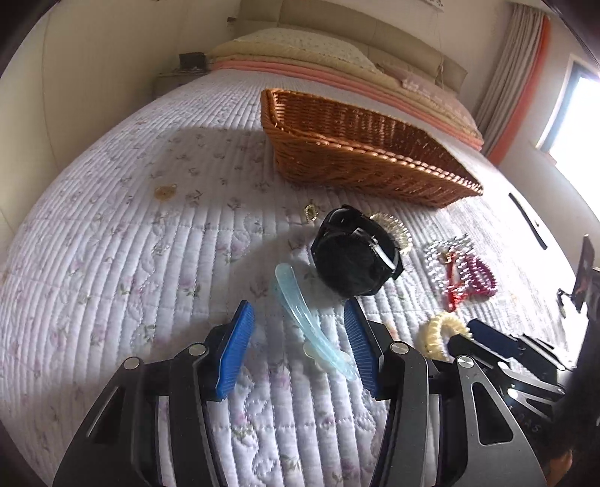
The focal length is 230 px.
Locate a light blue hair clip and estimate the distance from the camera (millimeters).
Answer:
[311,322], 135 millimeters

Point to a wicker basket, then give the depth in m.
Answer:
[360,150], 0.171 m

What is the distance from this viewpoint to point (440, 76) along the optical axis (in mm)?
1242

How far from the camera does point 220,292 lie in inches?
5.29

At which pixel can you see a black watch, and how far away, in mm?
(356, 255), 137 mm

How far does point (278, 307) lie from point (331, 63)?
119.3 cm

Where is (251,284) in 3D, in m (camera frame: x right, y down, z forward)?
(-0.030, 0.023, 0.143)

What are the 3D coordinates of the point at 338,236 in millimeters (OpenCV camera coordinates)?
(23, -7, 140)

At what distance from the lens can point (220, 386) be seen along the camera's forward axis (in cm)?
6.7

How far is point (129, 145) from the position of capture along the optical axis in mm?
219

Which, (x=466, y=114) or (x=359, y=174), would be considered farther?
(x=466, y=114)

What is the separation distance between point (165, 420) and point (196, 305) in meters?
0.071

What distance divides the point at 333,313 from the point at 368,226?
76 millimetres

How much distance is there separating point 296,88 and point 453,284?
724 mm

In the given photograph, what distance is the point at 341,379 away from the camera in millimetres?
115

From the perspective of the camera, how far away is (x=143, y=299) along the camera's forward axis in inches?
4.54

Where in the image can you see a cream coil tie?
[439,335]

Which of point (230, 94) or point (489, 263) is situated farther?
point (230, 94)

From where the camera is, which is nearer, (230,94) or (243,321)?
(243,321)

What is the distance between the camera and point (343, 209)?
0.175 m

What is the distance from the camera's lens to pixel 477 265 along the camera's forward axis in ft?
0.709
